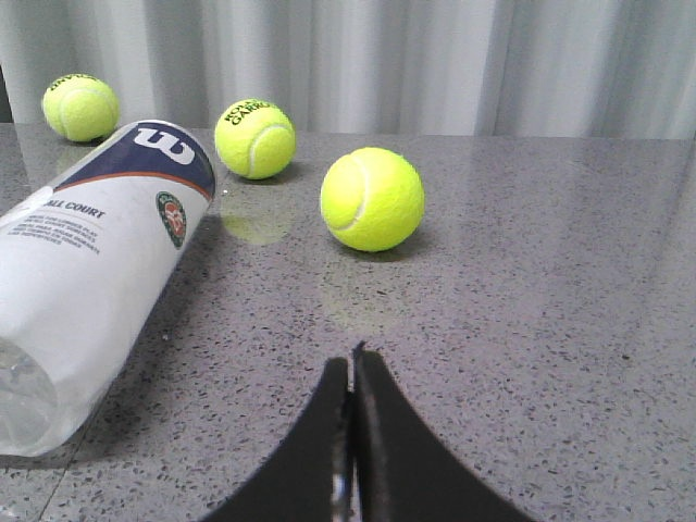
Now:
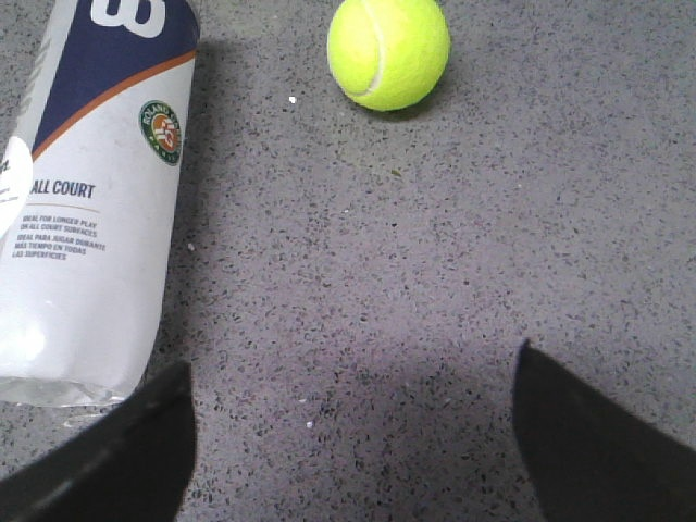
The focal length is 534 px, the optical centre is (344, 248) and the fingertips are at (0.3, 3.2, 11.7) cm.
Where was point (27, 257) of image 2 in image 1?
[23, 235]
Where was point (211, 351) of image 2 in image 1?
[166, 422]
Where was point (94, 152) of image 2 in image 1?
[111, 197]
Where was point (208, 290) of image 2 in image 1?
[175, 371]
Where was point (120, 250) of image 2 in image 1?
[112, 261]
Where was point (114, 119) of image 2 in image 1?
[136, 186]
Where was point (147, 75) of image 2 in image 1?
[170, 178]
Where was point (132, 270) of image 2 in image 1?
[118, 280]
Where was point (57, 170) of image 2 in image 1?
[74, 197]
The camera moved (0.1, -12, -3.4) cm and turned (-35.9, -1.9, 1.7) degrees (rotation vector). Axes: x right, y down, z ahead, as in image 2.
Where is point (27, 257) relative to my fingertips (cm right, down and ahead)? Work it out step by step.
In image 1: (23, 235)
Lens distortion: small
Corrected for the turn = (23, 235) rotated by (35.9, 1.9, -1.7) degrees = (-34, -140)
Shift in y = -140 - 257 = -397 px
Pixels from centre = -140 - 248 = -388 px
Depth = (focal length * move down - pixels from centre * move ahead) / shift = (534 * (-12) - (-388) * (-3.4)) / (-397) = (-6408 - 1319.2) / (-397) = -7727.2 / (-397) = 19.5 cm
Right of the camera ≈ -11.4 cm
Down from the camera ≈ 0.3 cm
Offset = (right, down, depth) - fingertips = (-11.4, 0.3, 19.5) - (0.3, 3.2, 11.7) = (-11.7, -2.9, 7.8) cm
Between the fingers? no
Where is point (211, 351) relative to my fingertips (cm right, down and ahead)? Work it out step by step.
In image 1: (166, 422)
Lens distortion: small
Corrected for the turn = (166, 422) rotated by (35.9, 1.9, -1.7) degrees = (187, 81)
Shift in y = 81 - 351 = -270 px
Pixels from centre = 81 - 248 = -167 px
Depth = (focal length * move down - pixels from centre * move ahead) / shift = (534 * (-12) - (-167) * (-3.4)) / (-270) = (-6408 - 567.8) / (-270) = -6975.8 / (-270) = 25.8 cm
Right of the camera = (x - centre x) * depth / focal length = (211 - 344) * 25.8 / 534 = -6.4 cm
Down from the camera = (y - centre y) * depth / focal length = (351 - 248) * 25.8 / 534 = 5.0 cm
Offset = (right, down, depth) - fingertips = (-6.4, 5.0, 25.8) - (0.3, 3.2, 11.7) = (-6.7, 1.8, 14.1) cm
Between the fingers? no
